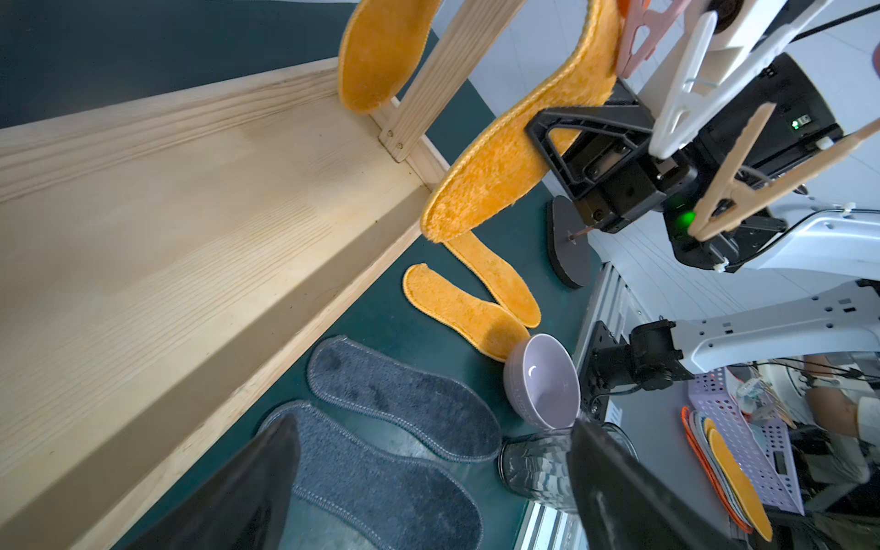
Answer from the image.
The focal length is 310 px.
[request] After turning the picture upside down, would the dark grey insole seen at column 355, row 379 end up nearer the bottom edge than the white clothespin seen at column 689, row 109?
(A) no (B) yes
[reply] A
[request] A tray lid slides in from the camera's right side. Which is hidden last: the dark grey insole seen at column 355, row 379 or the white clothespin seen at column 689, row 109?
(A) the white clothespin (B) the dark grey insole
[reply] B
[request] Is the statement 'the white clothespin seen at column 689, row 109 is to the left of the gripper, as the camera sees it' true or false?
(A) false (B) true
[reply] A
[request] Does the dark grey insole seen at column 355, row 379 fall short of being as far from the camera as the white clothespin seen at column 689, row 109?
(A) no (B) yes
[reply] A
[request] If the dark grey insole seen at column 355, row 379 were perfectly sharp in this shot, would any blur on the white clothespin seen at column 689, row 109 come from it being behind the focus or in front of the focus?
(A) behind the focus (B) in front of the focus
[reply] B
